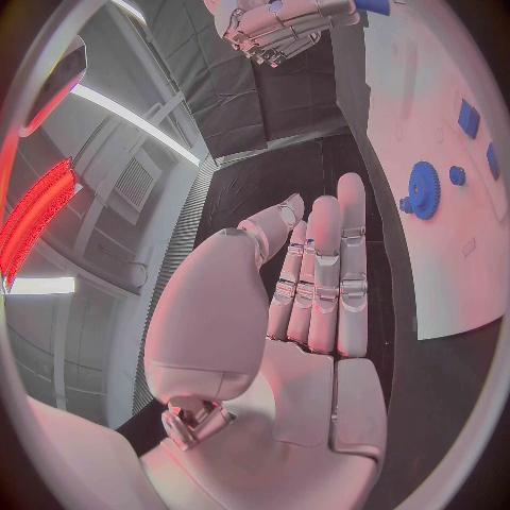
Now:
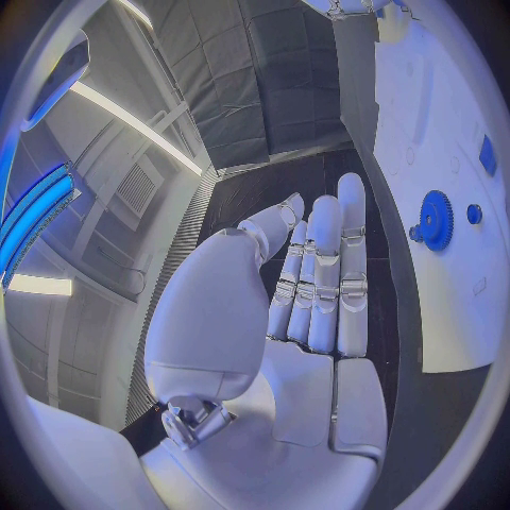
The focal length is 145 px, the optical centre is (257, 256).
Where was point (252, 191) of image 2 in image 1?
[250, 178]
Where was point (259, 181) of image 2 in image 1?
[257, 167]
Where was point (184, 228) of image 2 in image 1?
[184, 219]
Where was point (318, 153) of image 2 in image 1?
[316, 138]
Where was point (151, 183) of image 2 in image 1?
[149, 176]
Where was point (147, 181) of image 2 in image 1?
[145, 174]
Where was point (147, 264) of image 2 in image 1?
[148, 256]
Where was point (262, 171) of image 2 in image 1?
[261, 158]
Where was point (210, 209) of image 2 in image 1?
[209, 198]
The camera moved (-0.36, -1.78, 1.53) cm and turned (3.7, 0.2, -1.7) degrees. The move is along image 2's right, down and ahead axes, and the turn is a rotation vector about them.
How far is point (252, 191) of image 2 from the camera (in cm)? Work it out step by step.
Match in image 1: (250, 178)
Lens distortion: too large to triangulate
Depth by eye ≈ 120.4 cm
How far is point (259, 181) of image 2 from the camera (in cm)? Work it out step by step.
Match in image 1: (257, 167)
Lens distortion: too large to triangulate
Depth by eye ≈ 123.2 cm
